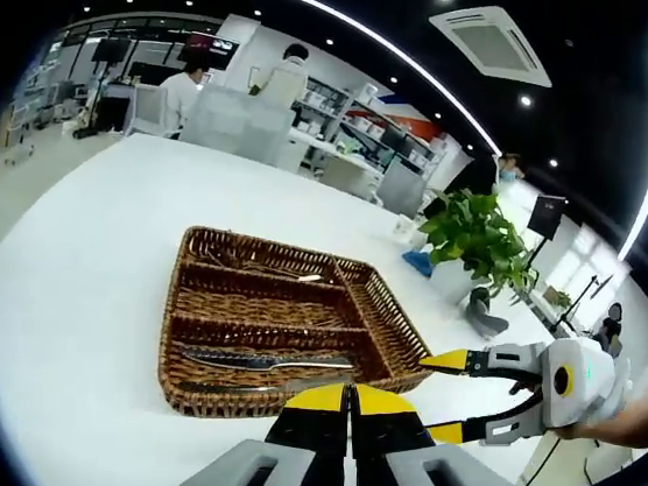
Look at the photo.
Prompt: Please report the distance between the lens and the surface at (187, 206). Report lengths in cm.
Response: About 45.2 centimetres.

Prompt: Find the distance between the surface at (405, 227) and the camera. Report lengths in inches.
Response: About 34.7 inches.

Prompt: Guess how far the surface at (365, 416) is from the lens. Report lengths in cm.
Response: About 6.6 centimetres.

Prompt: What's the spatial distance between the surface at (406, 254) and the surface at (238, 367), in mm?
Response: About 636 millimetres.

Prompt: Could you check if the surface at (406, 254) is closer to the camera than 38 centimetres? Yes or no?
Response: No.

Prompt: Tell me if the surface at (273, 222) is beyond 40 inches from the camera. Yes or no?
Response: No.

